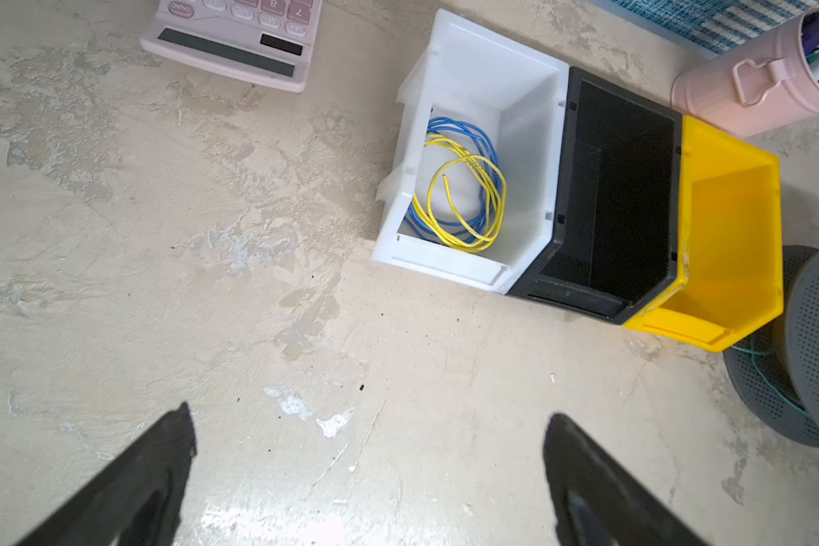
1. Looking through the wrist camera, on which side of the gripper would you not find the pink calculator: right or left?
right
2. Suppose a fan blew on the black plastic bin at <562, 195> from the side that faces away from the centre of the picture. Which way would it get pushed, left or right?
left
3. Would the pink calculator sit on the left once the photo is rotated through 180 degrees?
no
